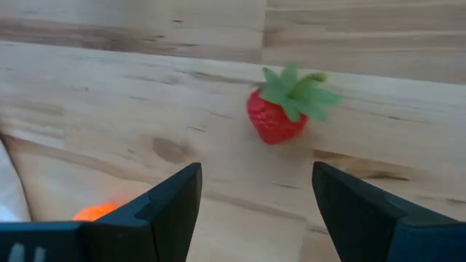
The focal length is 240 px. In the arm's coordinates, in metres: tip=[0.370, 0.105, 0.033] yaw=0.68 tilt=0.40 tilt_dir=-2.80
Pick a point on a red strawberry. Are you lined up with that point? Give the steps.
Red strawberry: pixel (280, 116)
Spot straight below the gripper: (274, 150)
Gap right in the picture ≈ 0.004 m
Gap up in the picture ≈ 0.022 m
Picture right, in the arm's axes = (cos(yaw), sin(yaw)) = (cos(0.68), sin(0.68)) = (0.778, 0.629)
Picture up, in the arm's axes = (-sin(yaw), cos(yaw)) = (-0.629, 0.778)
Move = gap right × picture right + gap up × picture up = 0.004 × (0.778, 0.629) + 0.022 × (-0.629, 0.778) = (-0.011, 0.020) m
New position = tip + move = (0.370, 0.105) + (-0.011, 0.020) = (0.359, 0.125) m
Length of the move = √((-0.011)² + 0.020²) = 0.023 m
Lined up (within 0.02 m)? 0.023 ≥ 0.02, so no
